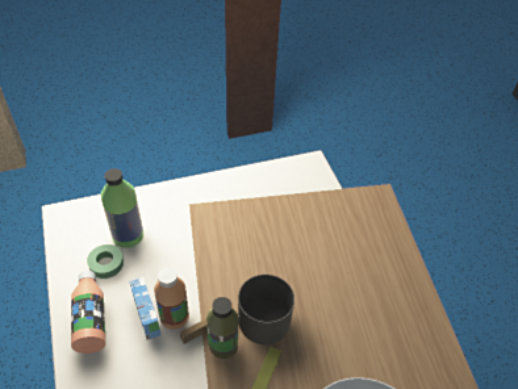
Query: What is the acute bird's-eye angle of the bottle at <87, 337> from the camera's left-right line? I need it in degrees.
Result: 77
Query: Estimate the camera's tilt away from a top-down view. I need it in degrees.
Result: 43
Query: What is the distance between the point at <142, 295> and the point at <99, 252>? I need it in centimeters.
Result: 15.1
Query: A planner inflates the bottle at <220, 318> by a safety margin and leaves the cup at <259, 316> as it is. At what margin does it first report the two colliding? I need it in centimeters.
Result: 1.3
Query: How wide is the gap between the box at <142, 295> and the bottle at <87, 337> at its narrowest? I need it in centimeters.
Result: 4.8
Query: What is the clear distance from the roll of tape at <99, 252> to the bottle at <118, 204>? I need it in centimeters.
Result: 1.2
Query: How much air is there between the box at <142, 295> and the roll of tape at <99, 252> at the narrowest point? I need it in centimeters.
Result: 6.0
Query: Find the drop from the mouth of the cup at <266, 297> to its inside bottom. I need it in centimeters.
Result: 7.5
